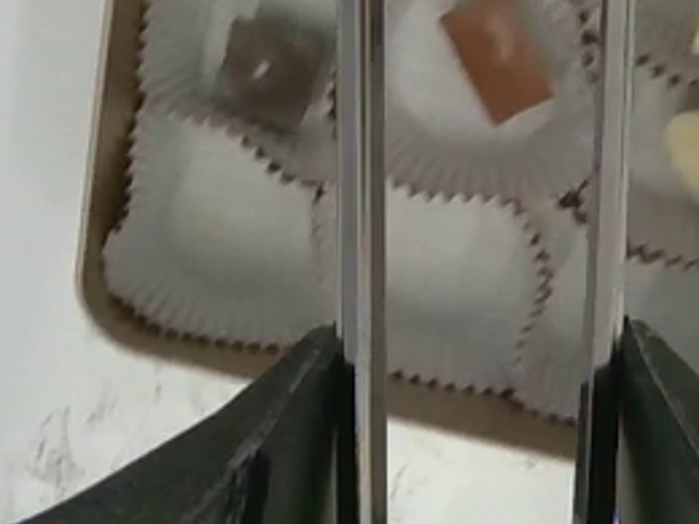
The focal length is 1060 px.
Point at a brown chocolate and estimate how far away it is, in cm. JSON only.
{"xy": [487, 30], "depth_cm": 30.0}
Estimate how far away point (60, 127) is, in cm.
33.8
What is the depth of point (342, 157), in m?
0.29
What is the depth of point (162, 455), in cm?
9.7
